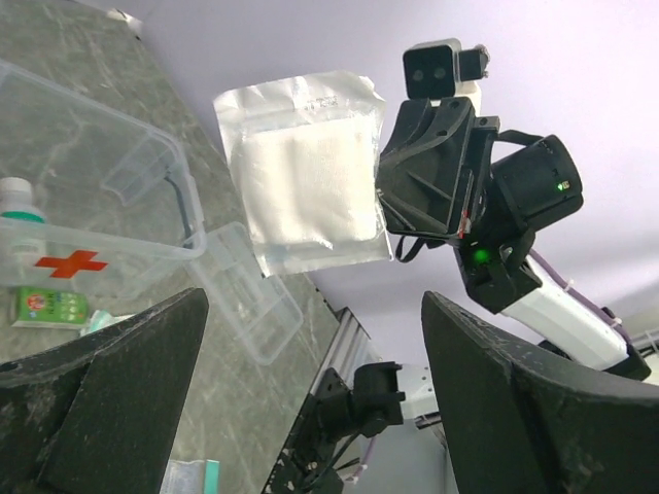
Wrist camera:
Which sits in front relative to the camera, the point at <460, 355> or the point at <332, 453>?
A) the point at <332, 453>
B) the point at <460, 355>
B
Which sits in front relative to the camera, the point at <117, 412> or the point at <456, 361>?
A) the point at <456, 361>
B) the point at <117, 412>
B
Which sits in front relative to the camera, the point at <465, 413> or the point at <378, 68>?
A) the point at <465, 413>
B) the point at <378, 68>
A
I'd like the distance from the camera to the point at <460, 228>.
A) 439 mm
B) 701 mm
C) 275 mm
C
